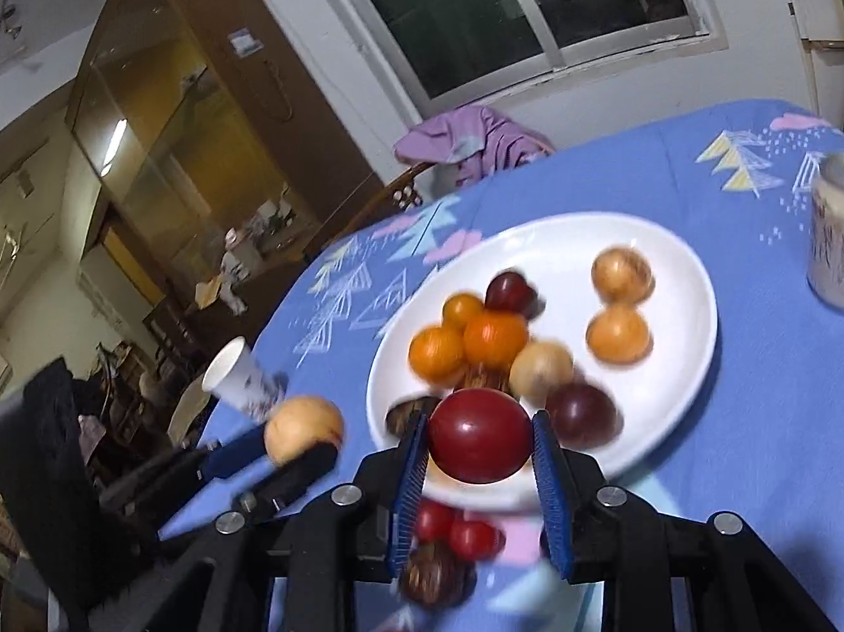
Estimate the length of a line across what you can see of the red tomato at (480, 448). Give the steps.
Actual size: about 3.1 cm
Opposite edges: (480, 387), (480, 484)
Size in pixels = 484 - 387 = 97 px
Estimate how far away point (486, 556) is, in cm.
18.6
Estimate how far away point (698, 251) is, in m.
0.281
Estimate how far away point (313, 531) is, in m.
0.064
